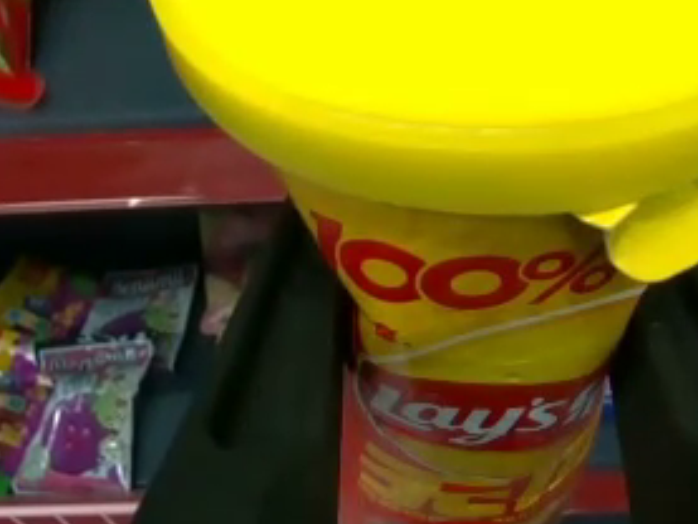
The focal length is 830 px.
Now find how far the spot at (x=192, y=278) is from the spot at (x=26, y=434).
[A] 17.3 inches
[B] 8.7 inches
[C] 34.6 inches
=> B
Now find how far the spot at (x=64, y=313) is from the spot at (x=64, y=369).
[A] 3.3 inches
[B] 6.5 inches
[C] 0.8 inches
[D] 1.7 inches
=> A
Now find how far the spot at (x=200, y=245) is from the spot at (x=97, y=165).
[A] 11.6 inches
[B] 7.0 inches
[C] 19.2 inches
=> C
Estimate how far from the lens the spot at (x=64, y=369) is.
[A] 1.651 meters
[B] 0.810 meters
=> B
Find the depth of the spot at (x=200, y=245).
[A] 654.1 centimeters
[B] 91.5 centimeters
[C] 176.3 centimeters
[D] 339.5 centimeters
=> B
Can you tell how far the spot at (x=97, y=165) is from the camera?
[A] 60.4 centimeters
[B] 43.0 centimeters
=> B
